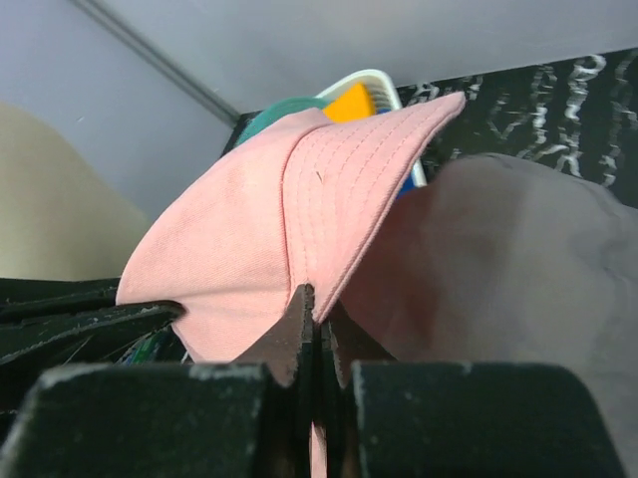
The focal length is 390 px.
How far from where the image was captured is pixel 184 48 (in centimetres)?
75.4

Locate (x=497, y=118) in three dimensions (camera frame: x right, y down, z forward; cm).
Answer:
(22.3, -16.0, 49.4)

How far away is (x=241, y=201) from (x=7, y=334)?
10.9cm

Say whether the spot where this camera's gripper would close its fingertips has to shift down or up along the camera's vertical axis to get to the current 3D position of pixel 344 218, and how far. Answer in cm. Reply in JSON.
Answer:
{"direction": "up", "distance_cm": 2.7}

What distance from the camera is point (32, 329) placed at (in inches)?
6.25

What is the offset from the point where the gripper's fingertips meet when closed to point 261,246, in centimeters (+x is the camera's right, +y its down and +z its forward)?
(-2.2, -1.8, 0.2)

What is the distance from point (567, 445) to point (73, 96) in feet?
2.913

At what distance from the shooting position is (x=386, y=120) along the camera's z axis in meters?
0.131

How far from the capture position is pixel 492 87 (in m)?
0.520

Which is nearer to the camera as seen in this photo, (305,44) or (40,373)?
(40,373)

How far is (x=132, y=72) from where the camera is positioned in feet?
2.555

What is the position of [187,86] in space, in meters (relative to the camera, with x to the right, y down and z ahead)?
(-0.297, -0.346, 0.852)

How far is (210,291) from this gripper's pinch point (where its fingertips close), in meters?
0.050

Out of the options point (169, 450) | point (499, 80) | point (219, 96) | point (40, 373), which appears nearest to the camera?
point (169, 450)

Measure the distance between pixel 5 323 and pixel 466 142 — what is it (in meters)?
0.500

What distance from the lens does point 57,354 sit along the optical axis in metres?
0.171

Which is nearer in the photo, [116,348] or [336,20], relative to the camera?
[116,348]

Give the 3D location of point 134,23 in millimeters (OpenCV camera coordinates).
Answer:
(-357, -416, 729)

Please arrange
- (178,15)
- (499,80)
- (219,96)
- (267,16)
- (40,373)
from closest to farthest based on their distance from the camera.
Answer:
(40,373)
(499,80)
(267,16)
(178,15)
(219,96)

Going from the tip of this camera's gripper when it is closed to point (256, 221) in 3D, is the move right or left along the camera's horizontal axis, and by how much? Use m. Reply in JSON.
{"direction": "left", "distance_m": 0.024}

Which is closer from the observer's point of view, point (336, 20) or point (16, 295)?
point (16, 295)

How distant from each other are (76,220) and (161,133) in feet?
1.567

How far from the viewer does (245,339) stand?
0.551 ft

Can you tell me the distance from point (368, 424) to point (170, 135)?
0.922m

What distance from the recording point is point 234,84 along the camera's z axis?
0.815 meters

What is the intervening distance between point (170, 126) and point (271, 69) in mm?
280

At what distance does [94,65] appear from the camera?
0.732m
